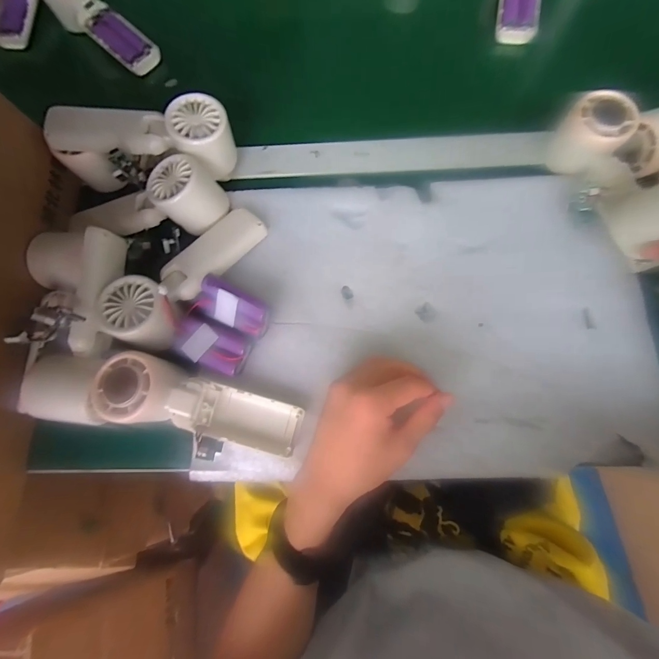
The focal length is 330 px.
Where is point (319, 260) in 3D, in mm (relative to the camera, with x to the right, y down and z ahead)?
(-10, -68, 325)

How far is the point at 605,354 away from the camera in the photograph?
29.1 centimetres

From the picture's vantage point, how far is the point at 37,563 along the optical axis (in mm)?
404

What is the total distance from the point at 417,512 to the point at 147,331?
324 mm

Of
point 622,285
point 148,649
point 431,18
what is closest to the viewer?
point 622,285

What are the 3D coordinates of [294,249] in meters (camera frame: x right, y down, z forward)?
(-0.035, -0.079, 0.325)

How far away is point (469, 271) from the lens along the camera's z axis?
1.035ft

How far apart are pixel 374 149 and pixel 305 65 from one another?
286mm

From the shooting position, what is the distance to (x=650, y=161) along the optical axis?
0.978ft

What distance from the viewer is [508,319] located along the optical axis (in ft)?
0.992

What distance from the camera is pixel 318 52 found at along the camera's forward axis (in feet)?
1.685

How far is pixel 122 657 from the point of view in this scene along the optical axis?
1.720 feet

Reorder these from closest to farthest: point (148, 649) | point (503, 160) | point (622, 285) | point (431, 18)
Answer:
point (622, 285), point (503, 160), point (431, 18), point (148, 649)

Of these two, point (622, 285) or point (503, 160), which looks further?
point (503, 160)

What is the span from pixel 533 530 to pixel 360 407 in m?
0.257

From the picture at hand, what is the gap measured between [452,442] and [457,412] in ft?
0.085

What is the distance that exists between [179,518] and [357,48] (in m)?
0.889

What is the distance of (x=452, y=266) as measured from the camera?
12.45 inches

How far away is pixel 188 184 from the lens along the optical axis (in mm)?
289

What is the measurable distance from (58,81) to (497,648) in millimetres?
1044

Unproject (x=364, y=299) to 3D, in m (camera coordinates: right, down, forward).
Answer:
(0.034, -0.029, 0.318)

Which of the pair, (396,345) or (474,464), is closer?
(474,464)
